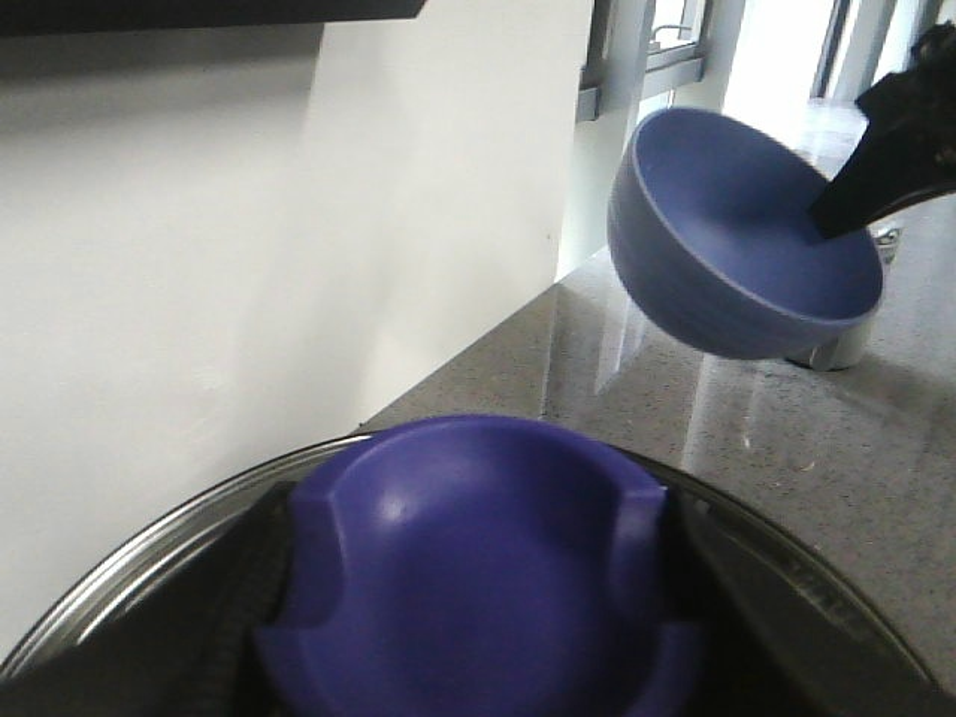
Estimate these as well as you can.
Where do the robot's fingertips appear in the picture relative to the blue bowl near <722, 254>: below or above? below
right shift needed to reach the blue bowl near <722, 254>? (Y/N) Y
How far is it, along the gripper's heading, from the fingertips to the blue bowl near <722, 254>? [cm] 31.0 cm
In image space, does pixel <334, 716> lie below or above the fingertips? below
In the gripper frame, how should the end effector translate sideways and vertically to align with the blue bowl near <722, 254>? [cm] 14.3 cm right, then 3.6 cm down
